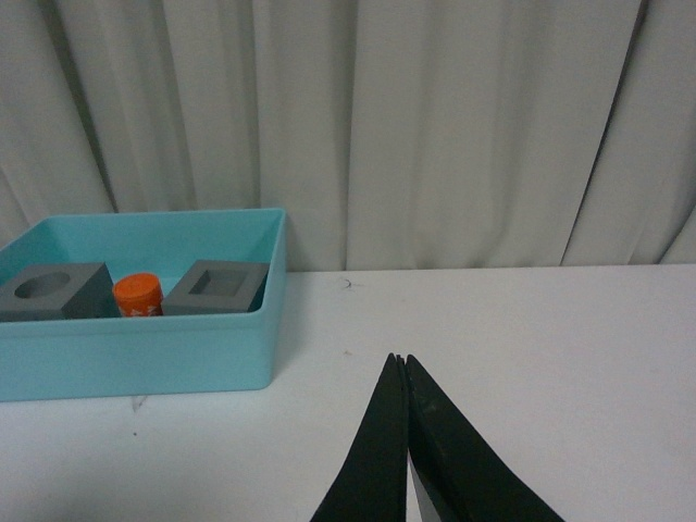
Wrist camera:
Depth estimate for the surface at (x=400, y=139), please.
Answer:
51.5 cm
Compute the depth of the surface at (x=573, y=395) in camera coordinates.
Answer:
43.4 cm
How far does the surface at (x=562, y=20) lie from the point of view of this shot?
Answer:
44.7 cm
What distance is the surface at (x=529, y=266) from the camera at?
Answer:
64.2 cm
